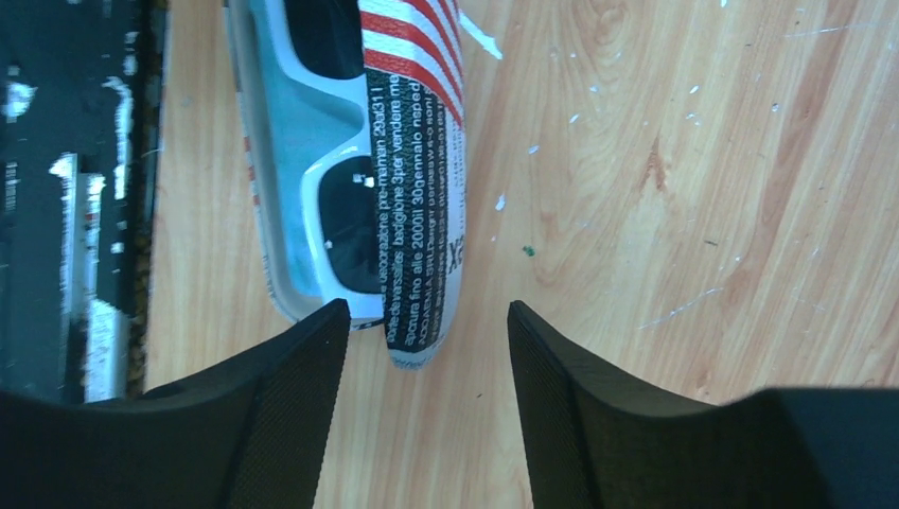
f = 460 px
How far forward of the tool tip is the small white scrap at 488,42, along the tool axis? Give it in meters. Roughly 0.099 m.
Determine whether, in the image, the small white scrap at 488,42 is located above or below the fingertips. Above.
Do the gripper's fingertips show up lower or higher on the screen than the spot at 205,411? Higher.
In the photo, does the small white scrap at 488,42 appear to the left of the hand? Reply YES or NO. NO.
